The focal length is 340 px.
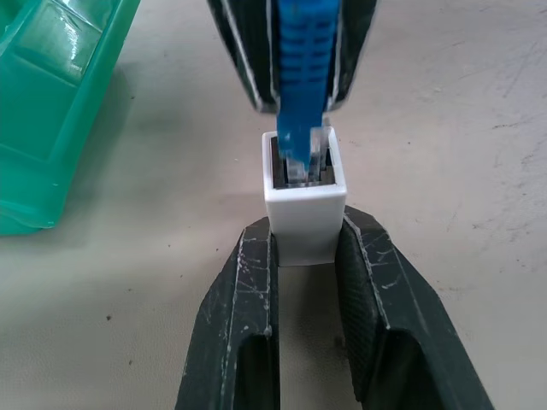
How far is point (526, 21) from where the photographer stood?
5.43 inches

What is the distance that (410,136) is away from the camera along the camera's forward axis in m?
0.113

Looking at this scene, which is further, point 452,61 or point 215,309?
point 452,61

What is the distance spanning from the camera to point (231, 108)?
0.128 metres

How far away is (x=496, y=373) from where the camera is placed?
74 mm

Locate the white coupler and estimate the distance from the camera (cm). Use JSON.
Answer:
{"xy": [305, 201], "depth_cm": 7.3}

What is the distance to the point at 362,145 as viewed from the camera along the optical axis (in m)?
0.113

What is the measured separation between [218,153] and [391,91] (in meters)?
0.068

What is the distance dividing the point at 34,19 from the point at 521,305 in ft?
0.518

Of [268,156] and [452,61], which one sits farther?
[452,61]

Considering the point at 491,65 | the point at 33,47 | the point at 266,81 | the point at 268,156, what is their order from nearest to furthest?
1. the point at 266,81
2. the point at 268,156
3. the point at 33,47
4. the point at 491,65

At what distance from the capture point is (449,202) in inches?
3.88

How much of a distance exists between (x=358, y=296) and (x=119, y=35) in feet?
0.426

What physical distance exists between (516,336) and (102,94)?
5.69 inches

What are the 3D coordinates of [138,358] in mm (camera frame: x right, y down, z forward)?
(-34, 38, 84)

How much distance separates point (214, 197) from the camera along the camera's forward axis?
10.7cm

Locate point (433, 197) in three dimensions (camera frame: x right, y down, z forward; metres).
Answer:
(0.048, -0.003, 0.100)

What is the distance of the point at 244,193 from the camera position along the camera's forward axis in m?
0.106
